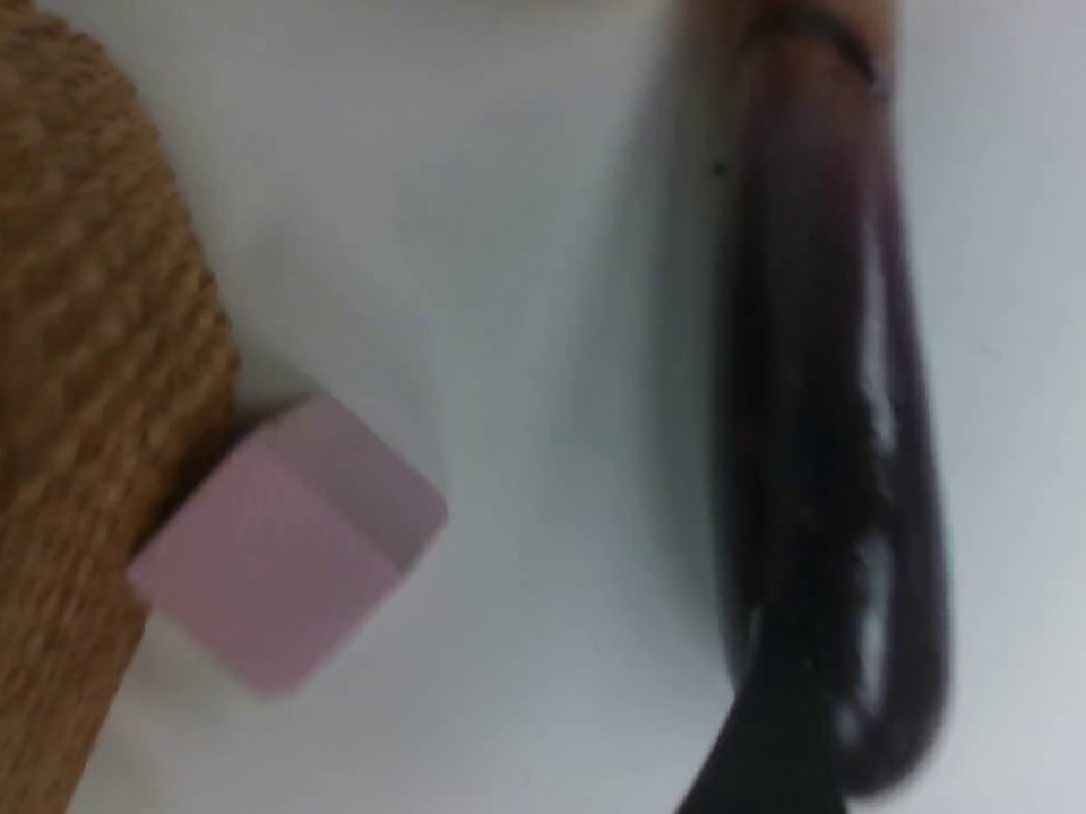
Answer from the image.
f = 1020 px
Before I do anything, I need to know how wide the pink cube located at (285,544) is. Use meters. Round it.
My estimate is 0.05m.
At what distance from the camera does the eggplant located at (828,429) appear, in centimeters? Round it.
The depth is 17cm.
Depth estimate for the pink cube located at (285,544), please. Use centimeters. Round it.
It's roughly 17cm from the lens.
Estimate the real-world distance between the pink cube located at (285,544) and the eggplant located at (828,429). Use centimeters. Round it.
roughly 9cm
